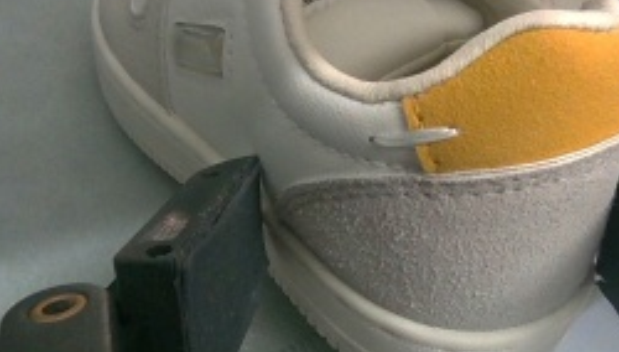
pixel (585,283) camera range	9.0cm.
farther object (pixel (320,30) | pixel (434,83))	Pixel (320,30).
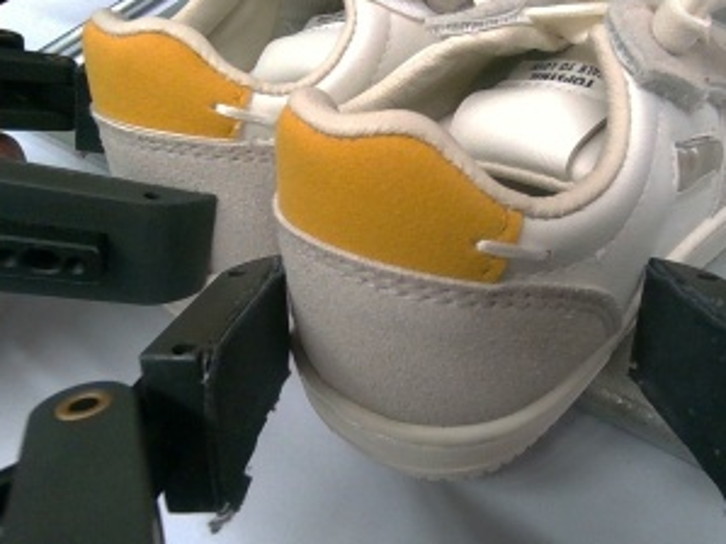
pixel (642,83) camera range	8.6cm.
farther object (pixel (326,137) | pixel (217,178))	Pixel (217,178).
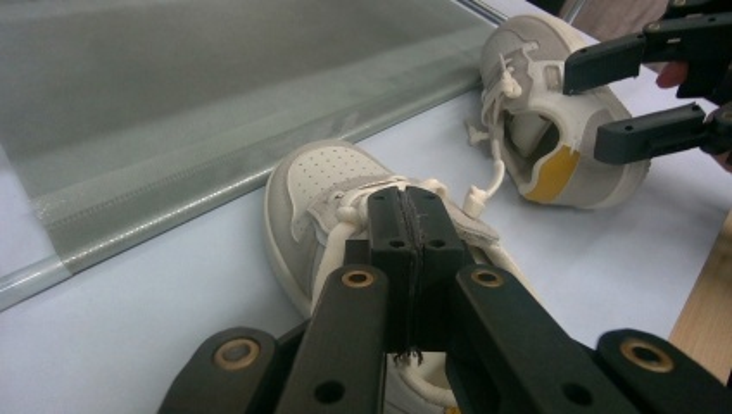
pixel (397,306) camera range	8.0cm.
farther object (pixel (259,304) | pixel (339,318))	Pixel (259,304).
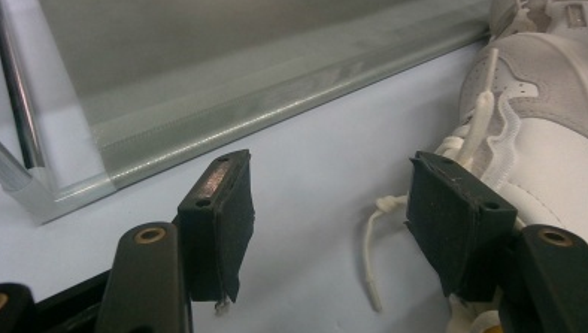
pixel (144,238) camera range	7.0cm.
farther object (pixel (236,324) | pixel (273,60))	Pixel (273,60).
